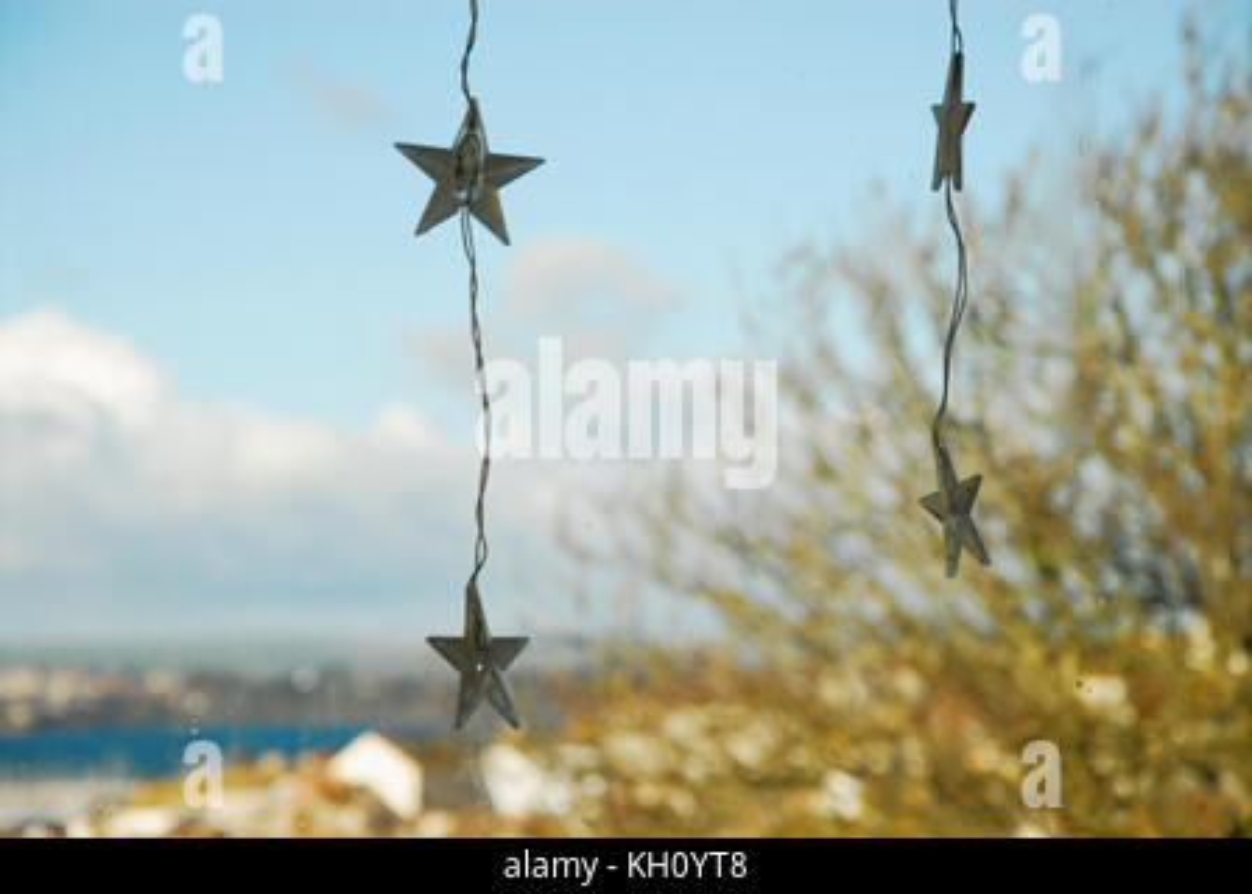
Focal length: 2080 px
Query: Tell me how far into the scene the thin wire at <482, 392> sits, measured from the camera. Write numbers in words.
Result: seventy centimetres
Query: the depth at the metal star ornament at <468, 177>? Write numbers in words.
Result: sixty-nine centimetres
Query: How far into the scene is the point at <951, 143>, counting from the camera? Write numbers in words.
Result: seventy centimetres
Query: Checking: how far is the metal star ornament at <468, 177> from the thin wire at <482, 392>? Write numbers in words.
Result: seven centimetres
